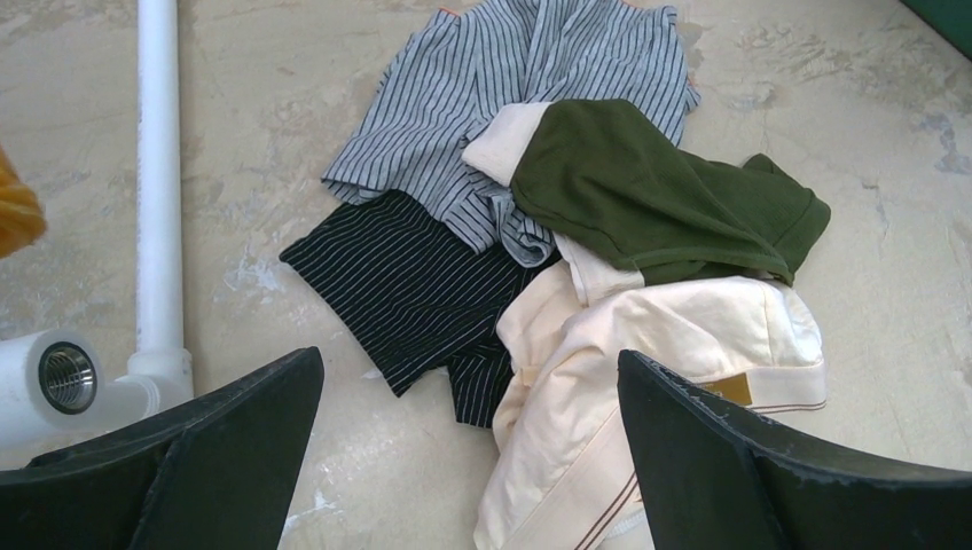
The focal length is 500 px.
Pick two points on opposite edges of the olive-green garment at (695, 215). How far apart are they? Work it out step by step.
Physical size ≈ 19.8 cm
Edge pixels: (526, 148), (803, 258)
Size in the image = √((803 − 526)² + (258 − 148)²) = 298 px
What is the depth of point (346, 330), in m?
0.34
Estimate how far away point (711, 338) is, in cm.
27.0
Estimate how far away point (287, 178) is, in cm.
36.5
